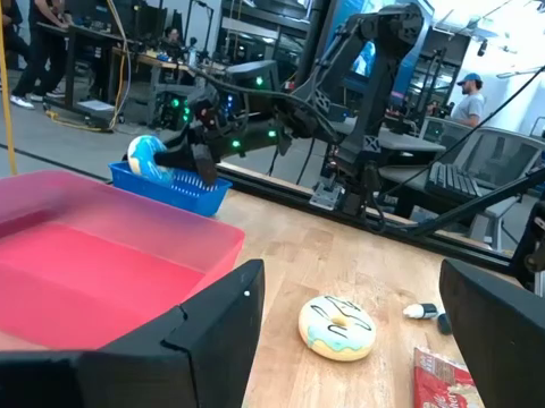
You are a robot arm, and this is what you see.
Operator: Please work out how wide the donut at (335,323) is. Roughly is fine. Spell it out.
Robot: Eighty millimetres.
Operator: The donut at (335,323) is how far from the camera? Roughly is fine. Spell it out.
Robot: Three hundred seventy-five millimetres.
